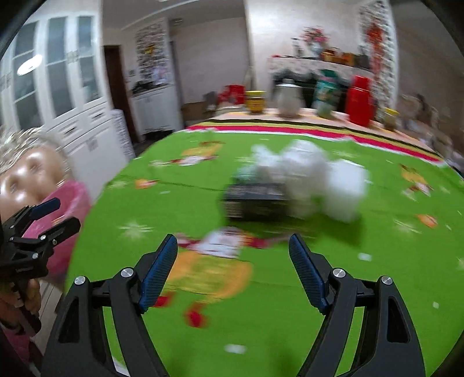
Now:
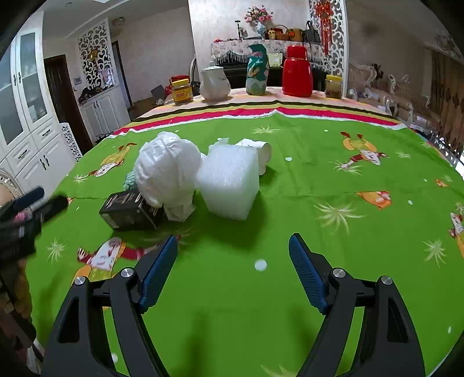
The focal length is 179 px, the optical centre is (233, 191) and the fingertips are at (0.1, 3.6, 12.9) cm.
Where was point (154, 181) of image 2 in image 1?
[307, 180]
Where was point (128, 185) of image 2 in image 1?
[241, 179]
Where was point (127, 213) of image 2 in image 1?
[266, 205]
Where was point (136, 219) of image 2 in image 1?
[272, 211]
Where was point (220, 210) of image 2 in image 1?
[334, 214]
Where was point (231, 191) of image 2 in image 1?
[348, 200]
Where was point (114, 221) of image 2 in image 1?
[241, 210]
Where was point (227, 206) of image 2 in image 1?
[340, 211]
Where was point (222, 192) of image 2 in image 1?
[342, 199]
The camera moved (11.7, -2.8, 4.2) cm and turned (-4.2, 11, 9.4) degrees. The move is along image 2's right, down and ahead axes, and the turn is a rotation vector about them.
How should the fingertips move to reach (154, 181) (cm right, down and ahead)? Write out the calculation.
In image 1: (307, 180)
Lens distortion: too large to triangulate
Estimated depth ≈ 16.4 cm
Right of the camera ≈ -7.8 cm
Down from the camera ≈ -1.0 cm
From the fingertips = (right, down, depth) − fingertips = (-7.8, -1.0, 16.4) − (0.1, 3.6, 12.9) = (-7.9, -4.6, 3.5) cm
If I closed now, would that point be between the fingertips? no
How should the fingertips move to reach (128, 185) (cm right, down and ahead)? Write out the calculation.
In image 1: (241, 179)
Lens distortion: too large to triangulate
Estimated depth ≈ 23.2 cm
Right of the camera ≈ -15.4 cm
Down from the camera ≈ -0.9 cm
From the fingertips = (right, down, depth) − fingertips = (-15.4, -0.9, 23.2) − (0.1, 3.6, 12.9) = (-15.5, -4.5, 10.3) cm
If I closed now, would that point be between the fingertips? no
